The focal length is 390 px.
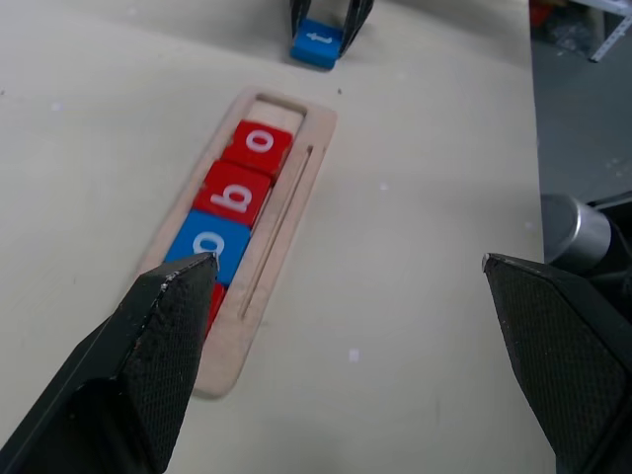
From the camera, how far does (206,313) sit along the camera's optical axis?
3.74 inches

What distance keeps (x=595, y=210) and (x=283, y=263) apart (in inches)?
12.48

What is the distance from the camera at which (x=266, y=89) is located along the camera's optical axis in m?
0.235

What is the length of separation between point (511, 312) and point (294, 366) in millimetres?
100

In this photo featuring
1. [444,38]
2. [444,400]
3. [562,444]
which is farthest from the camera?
[444,38]

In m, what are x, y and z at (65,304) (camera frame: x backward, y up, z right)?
(-0.163, -0.028, -0.106)

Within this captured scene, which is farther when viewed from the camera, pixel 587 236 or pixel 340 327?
pixel 587 236

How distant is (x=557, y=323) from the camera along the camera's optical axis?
0.072 meters

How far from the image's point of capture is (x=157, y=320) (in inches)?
2.64

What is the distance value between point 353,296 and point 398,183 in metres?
0.074

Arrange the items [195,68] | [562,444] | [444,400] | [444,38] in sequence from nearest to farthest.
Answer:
[562,444] < [444,400] < [195,68] < [444,38]

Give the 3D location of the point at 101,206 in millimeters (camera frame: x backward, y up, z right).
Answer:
(-186, 16, -103)

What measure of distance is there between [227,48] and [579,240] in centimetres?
31.7

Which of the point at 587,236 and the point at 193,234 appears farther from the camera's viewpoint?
the point at 587,236

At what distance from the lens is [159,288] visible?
7.1 centimetres

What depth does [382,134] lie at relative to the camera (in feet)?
0.768

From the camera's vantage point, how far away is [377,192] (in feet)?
0.703

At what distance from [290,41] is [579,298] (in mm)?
248

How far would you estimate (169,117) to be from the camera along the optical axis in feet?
0.716

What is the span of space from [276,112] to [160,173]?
0.077m

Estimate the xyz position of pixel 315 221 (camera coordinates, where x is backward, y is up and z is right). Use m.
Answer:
(-0.201, 0.009, 0.000)

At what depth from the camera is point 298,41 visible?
0.821 ft
